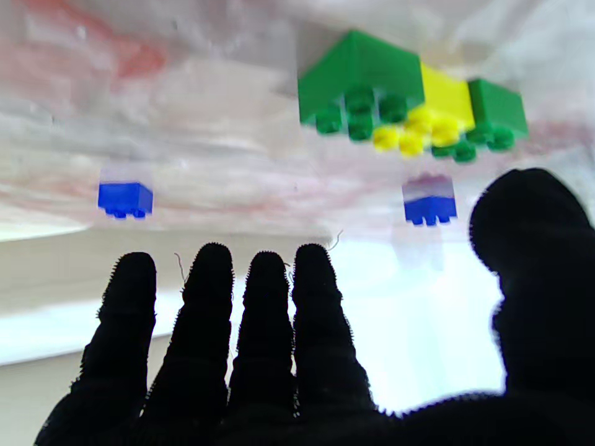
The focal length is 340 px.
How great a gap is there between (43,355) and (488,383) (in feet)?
2.271

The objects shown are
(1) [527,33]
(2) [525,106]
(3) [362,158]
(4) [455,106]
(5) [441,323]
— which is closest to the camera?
(1) [527,33]

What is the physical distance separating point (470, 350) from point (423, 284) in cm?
14.2

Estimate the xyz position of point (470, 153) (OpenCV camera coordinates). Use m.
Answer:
(0.081, -0.033, 0.172)

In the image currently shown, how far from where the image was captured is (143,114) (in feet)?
0.498

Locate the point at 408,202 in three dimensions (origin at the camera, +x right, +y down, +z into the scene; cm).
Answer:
(10.5, -2.0, 34.1)

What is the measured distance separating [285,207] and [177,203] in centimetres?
10.6

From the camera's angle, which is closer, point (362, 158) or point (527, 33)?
point (527, 33)

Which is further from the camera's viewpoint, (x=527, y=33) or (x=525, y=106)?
(x=525, y=106)

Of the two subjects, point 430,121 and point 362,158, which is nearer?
point 430,121

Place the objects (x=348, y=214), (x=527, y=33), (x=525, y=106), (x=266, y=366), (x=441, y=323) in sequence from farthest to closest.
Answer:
(x=441, y=323)
(x=348, y=214)
(x=525, y=106)
(x=527, y=33)
(x=266, y=366)

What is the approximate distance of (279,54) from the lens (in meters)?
0.120

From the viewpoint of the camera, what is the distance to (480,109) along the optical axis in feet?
0.487

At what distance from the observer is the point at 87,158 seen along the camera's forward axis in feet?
0.647

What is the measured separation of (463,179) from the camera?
28.2 centimetres

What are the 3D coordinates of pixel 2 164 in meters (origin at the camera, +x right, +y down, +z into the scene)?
(-0.189, -0.038, 0.195)

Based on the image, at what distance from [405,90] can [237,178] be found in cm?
15.2

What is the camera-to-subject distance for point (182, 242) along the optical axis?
0.432m

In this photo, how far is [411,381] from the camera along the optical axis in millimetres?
562

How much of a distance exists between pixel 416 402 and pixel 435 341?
4.12 inches

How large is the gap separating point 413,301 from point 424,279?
0.165 ft

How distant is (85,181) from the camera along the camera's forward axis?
0.783ft

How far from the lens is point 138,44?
0.108 metres
